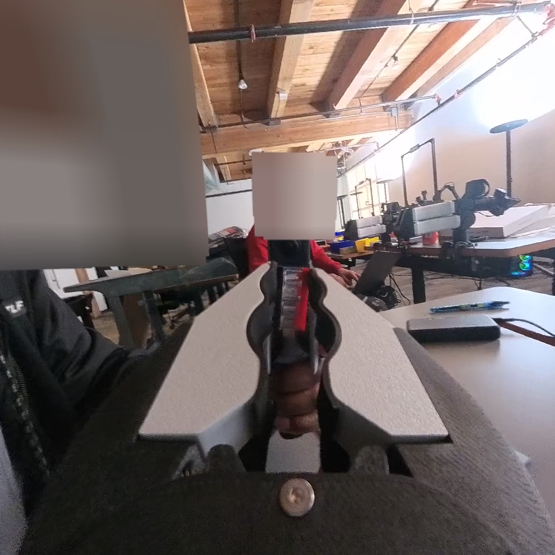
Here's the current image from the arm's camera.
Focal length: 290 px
Which is closer to where the photo was taken from, the spot at 252,86 or the spot at 234,363? Tell me briefly. Answer: The spot at 234,363, I think.
Depth to the table at pixel 514,400, please. I need it in inches. Tell me briefly. Answer: Maybe 10.9 in.
Who is nearer to the camera, the pen at pixel 469,306 or the spot at 338,21? Answer in a sentence. Answer: The pen at pixel 469,306 is the nearer one.
